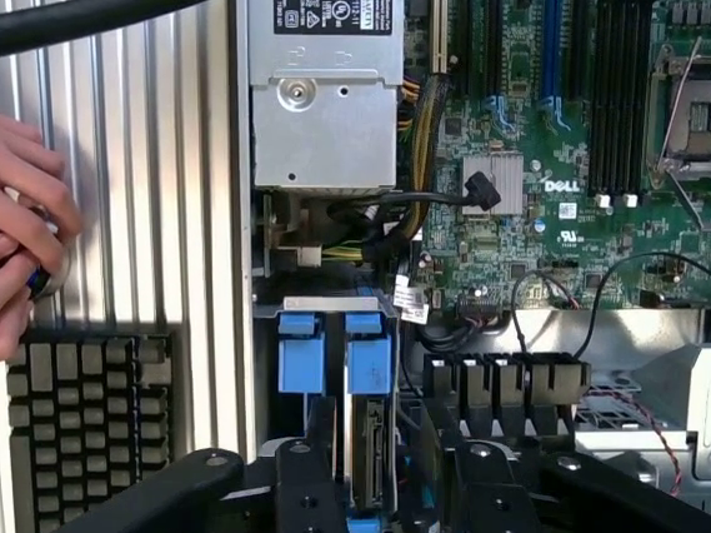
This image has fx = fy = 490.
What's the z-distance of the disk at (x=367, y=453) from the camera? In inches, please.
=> 9.7 in.
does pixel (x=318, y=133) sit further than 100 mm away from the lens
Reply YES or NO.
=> YES
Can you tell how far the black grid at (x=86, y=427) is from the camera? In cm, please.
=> Around 36.5 cm.
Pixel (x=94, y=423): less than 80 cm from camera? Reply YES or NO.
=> YES
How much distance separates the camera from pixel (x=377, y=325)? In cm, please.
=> It's about 23.0 cm away.
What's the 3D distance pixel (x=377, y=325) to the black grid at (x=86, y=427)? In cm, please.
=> 27.2 cm
